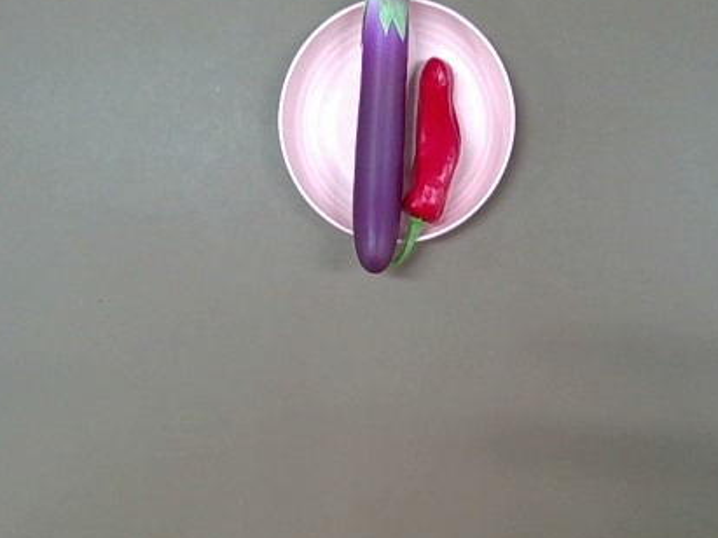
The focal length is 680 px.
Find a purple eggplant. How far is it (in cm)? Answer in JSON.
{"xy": [381, 114], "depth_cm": 53.2}
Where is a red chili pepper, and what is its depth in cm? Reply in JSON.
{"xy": [435, 124], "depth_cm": 55.1}
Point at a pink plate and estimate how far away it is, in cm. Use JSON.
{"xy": [324, 75], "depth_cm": 57.4}
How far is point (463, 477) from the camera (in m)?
0.651
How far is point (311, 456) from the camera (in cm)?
65.6
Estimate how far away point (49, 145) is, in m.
0.609
